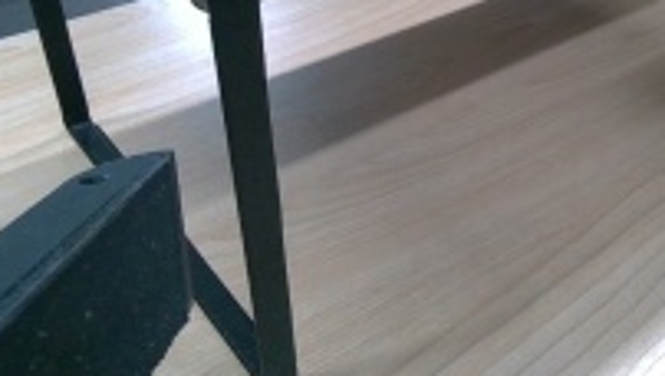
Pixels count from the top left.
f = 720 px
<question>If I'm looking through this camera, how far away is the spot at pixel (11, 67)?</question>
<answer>56.4 cm.</answer>
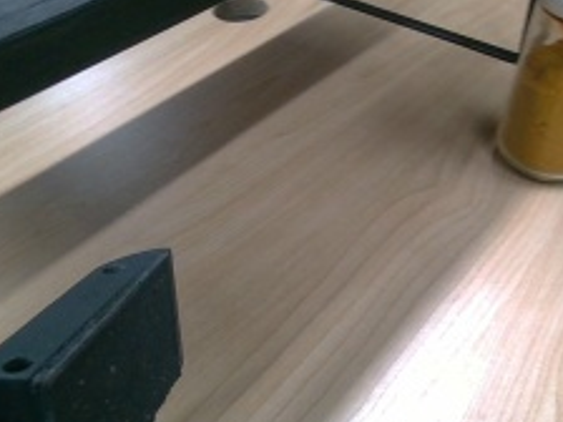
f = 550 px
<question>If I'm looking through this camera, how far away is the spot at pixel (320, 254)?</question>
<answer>40.5 cm.</answer>
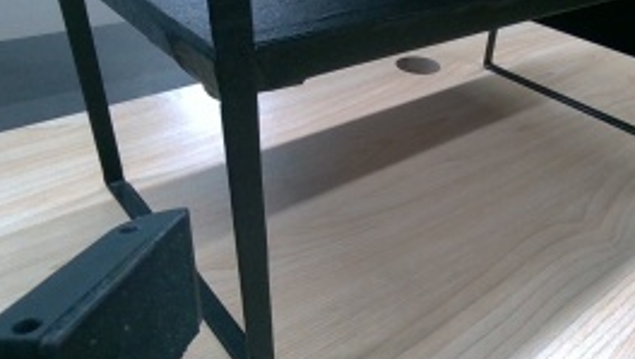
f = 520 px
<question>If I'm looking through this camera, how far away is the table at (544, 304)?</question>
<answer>36.1 cm.</answer>
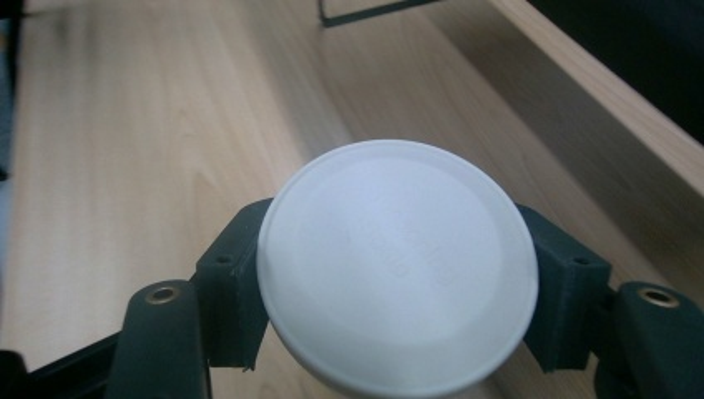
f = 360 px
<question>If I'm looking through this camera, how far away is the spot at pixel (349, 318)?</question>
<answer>7.8 cm.</answer>
